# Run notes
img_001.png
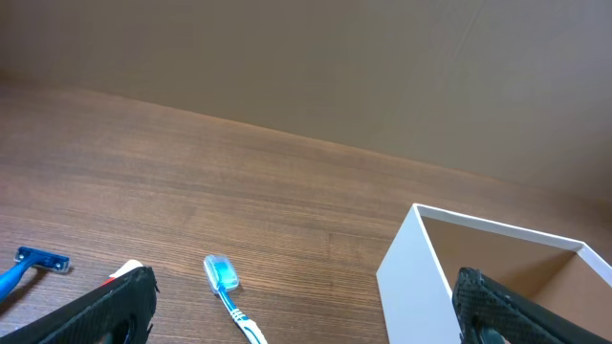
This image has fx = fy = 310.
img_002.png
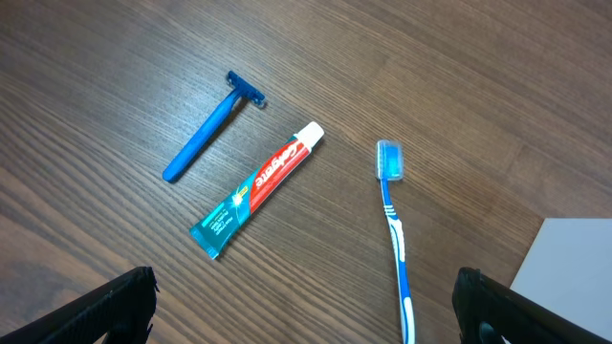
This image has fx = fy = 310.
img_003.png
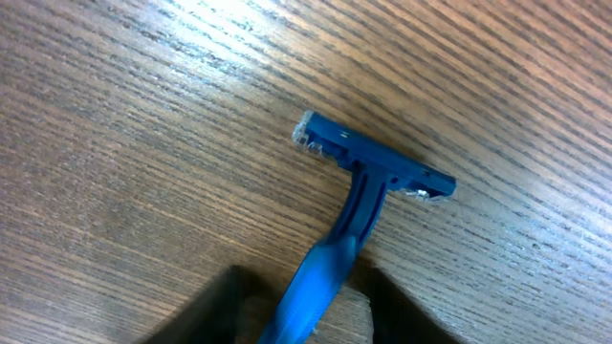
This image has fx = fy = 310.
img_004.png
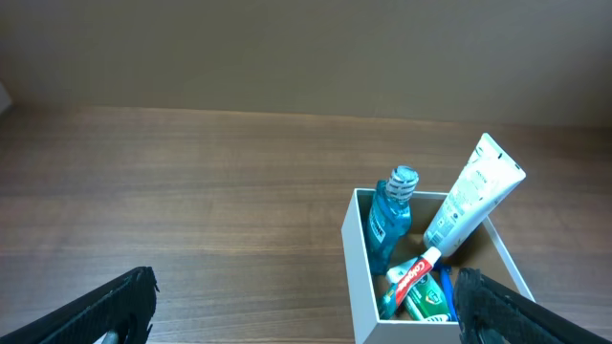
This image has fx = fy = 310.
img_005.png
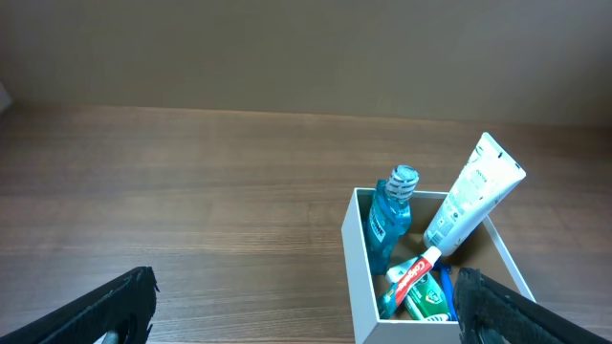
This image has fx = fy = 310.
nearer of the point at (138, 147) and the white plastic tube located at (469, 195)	white plastic tube located at (469, 195)
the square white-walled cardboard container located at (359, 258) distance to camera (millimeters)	387
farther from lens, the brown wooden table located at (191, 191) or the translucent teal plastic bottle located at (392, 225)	brown wooden table
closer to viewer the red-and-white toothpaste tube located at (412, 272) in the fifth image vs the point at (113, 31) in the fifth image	red-and-white toothpaste tube located at (412, 272) in the fifth image
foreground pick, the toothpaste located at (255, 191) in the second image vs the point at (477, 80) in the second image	toothpaste located at (255, 191) in the second image
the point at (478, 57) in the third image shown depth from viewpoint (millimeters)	80
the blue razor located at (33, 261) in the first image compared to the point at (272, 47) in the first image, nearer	blue razor located at (33, 261) in the first image
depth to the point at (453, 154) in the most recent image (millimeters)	685
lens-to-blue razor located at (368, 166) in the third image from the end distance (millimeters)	82
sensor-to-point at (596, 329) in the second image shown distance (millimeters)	202
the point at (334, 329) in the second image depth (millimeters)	269
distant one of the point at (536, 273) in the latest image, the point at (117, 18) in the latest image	point at (117, 18) in the latest image
